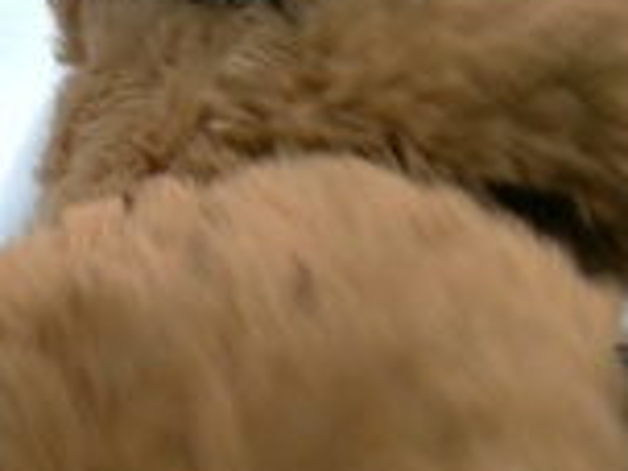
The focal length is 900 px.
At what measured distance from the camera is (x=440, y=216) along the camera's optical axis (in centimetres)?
11.1

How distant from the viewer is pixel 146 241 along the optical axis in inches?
4.13

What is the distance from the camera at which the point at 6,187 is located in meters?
0.272

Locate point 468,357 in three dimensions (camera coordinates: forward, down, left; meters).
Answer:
(0.093, 0.012, -0.015)

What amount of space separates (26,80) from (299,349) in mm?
248

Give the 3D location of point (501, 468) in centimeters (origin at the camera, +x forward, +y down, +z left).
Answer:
(8.5, 2.2, -1.7)

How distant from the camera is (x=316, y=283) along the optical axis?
97 mm

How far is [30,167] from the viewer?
0.917 feet

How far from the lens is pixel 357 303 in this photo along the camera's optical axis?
9.6 cm

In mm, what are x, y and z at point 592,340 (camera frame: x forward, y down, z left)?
(101, 12, -30)

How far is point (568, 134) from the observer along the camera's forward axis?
157 millimetres

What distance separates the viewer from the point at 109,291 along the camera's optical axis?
97 millimetres

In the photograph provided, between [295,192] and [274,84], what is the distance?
0.052m

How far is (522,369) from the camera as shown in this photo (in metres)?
0.094

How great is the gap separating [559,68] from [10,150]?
186mm

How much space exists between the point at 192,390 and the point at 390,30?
92 mm

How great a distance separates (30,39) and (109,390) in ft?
0.869
